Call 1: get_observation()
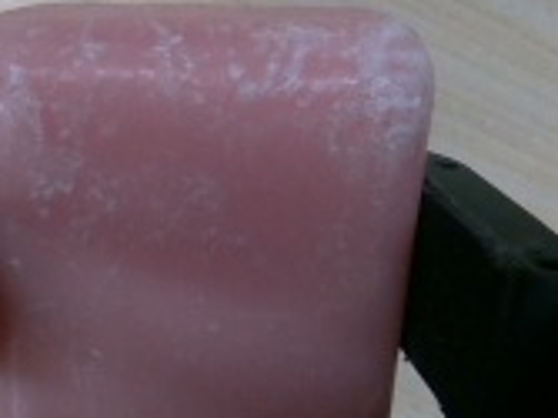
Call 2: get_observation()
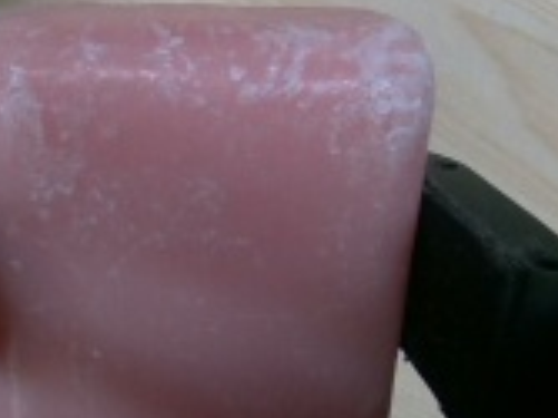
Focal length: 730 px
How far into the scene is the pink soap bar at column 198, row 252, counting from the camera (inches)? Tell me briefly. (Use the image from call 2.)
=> Somewhere near 3.0 inches.
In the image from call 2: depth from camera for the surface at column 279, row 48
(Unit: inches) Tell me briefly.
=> It's roughly 2.8 inches from the lens.
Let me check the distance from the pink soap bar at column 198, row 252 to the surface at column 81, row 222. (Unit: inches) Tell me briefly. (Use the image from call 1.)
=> It comes to 0.5 inches.
